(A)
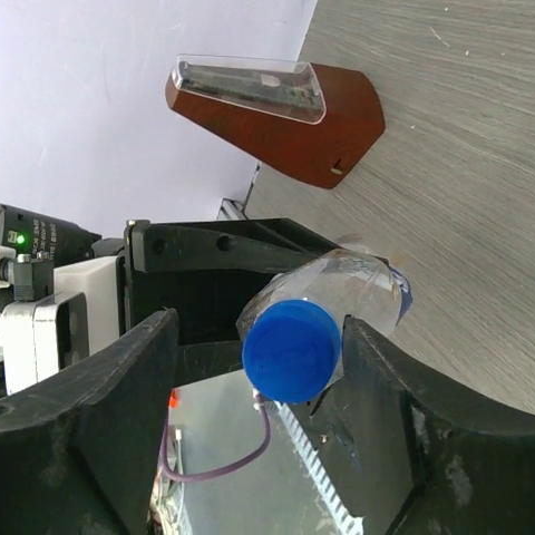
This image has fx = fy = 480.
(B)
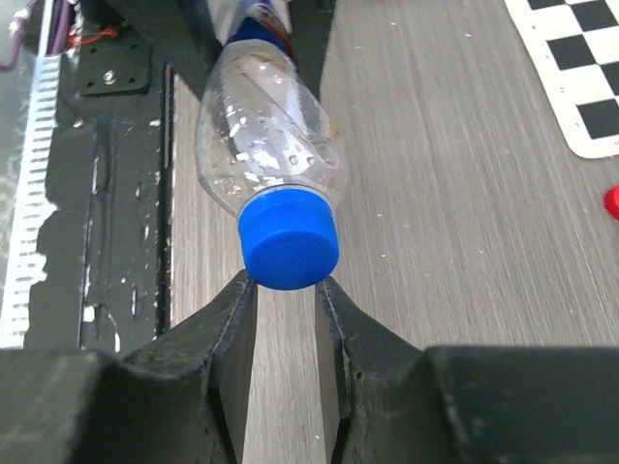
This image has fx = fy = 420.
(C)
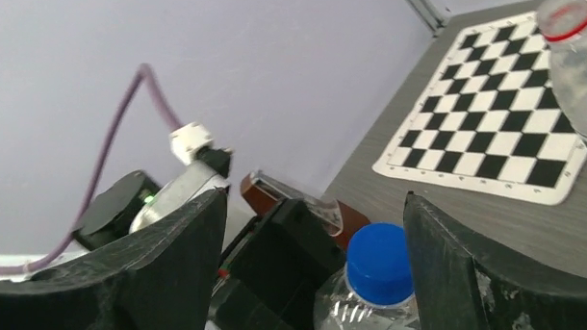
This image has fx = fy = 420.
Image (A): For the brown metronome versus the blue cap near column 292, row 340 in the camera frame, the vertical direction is up.
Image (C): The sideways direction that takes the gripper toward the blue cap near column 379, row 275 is right.
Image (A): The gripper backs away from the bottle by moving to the left.
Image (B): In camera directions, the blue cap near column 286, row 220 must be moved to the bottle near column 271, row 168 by 5 mm to the left, 17 mm up and 13 mm forward.
